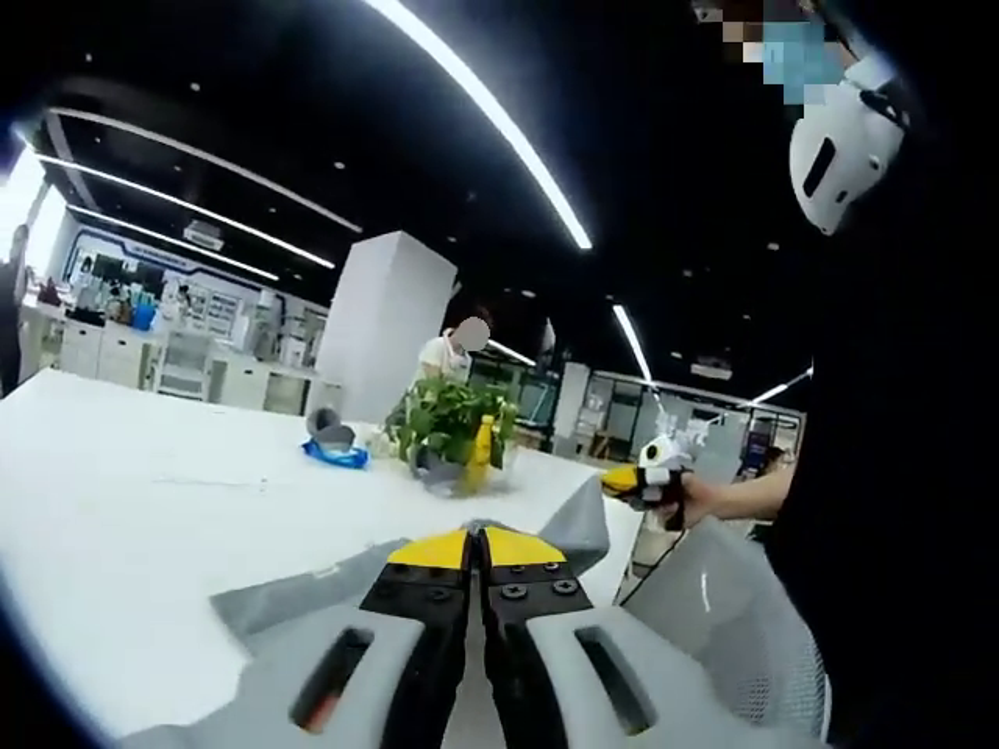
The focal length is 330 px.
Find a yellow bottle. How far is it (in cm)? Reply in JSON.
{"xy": [476, 467], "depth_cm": 84.7}
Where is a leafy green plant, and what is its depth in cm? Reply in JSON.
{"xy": [439, 414], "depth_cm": 87.9}
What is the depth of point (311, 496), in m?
0.52
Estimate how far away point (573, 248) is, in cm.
331.5
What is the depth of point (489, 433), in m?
0.88
